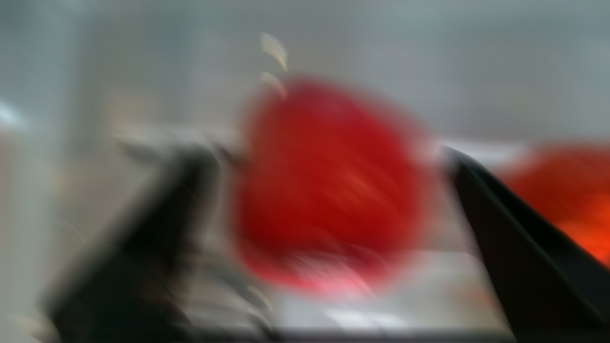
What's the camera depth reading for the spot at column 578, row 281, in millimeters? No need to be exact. 68 mm
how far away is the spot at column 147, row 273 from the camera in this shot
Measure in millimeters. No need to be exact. 71 mm
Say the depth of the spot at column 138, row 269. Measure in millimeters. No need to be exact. 70 mm
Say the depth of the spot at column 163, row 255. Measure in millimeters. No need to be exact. 78 mm
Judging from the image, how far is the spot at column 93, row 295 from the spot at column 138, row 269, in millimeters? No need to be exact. 9 mm
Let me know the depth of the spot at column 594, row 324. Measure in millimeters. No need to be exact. 64 mm
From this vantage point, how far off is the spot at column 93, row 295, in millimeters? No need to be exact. 64 mm
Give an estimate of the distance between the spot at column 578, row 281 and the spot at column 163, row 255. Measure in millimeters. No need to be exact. 98 mm
